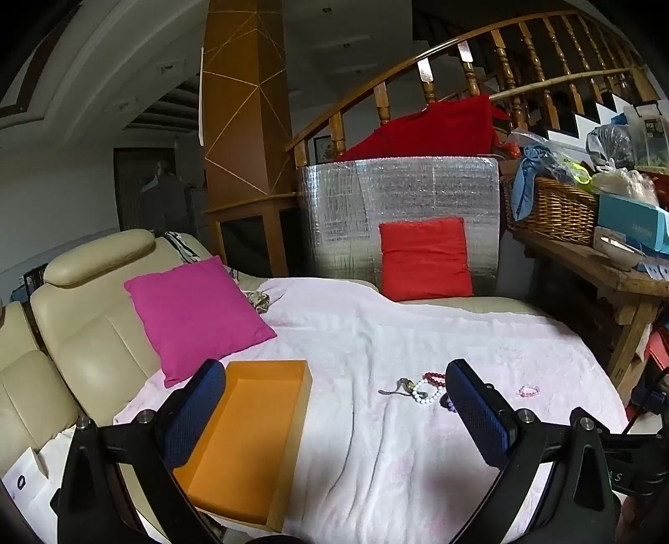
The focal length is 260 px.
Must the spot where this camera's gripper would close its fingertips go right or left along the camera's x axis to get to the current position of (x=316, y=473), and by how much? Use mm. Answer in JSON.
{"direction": "left", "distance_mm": 29}

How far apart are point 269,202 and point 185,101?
347.8 cm

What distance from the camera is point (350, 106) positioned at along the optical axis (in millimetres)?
1123

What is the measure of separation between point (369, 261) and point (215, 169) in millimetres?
952

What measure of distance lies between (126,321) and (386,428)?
78.5cm

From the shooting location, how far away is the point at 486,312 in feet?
2.627

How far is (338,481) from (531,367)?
515 mm

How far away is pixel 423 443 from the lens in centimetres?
36.9

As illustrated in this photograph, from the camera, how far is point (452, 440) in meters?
0.359

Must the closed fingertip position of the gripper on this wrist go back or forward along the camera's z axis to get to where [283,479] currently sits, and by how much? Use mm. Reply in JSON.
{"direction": "forward", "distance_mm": 170}

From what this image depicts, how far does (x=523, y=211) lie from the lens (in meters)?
0.690

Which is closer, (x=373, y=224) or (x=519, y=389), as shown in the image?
(x=519, y=389)

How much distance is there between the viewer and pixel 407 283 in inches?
41.66

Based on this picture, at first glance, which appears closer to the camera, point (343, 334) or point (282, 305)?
point (343, 334)

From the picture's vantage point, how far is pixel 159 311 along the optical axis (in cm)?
62.9

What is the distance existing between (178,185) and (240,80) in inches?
158.90

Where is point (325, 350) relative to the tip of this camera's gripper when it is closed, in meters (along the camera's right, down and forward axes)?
(-0.022, 0.143, 0.571)

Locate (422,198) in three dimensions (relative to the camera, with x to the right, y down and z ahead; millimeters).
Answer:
(426, -426, 1132)

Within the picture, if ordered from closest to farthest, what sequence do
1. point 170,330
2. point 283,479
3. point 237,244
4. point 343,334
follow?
point 283,479, point 170,330, point 343,334, point 237,244

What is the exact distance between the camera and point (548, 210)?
626mm

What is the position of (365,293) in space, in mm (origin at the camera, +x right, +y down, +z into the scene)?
(117, 22, 947)

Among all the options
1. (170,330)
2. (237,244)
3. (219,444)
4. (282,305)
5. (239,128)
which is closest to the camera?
(219,444)

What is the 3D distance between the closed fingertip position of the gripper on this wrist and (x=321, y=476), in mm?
349

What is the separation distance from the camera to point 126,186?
3.124m

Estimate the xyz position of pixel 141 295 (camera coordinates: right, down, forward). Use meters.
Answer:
(-0.594, 0.025, 0.627)

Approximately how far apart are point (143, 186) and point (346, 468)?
513.0cm

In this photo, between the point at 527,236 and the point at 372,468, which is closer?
the point at 372,468
